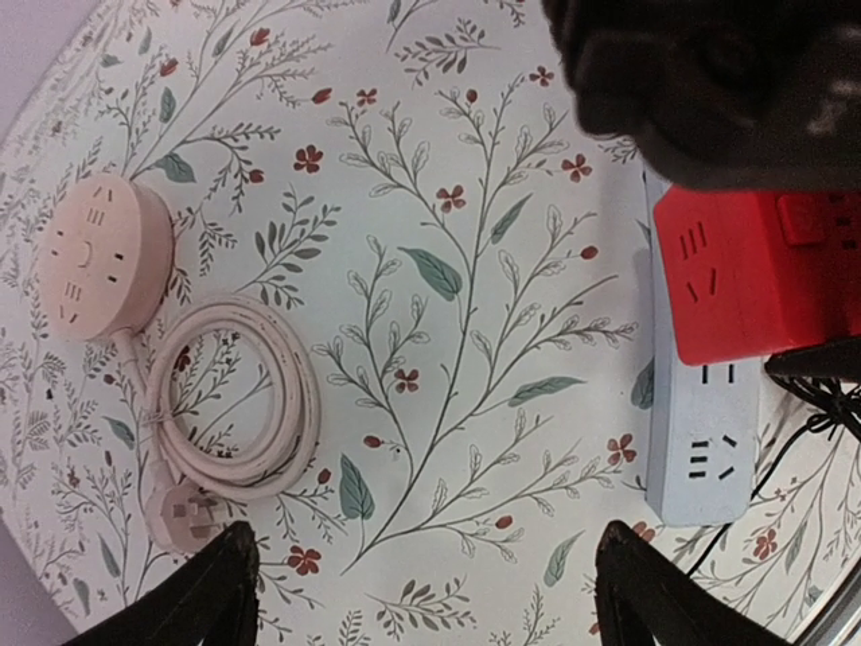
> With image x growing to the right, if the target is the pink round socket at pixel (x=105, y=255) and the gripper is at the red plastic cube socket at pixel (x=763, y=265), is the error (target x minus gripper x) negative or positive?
Negative
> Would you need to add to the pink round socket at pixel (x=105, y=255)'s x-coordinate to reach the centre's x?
Yes
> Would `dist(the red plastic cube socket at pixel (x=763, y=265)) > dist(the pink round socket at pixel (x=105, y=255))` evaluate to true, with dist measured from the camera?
No
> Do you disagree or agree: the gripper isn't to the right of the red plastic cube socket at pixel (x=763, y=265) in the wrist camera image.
Agree
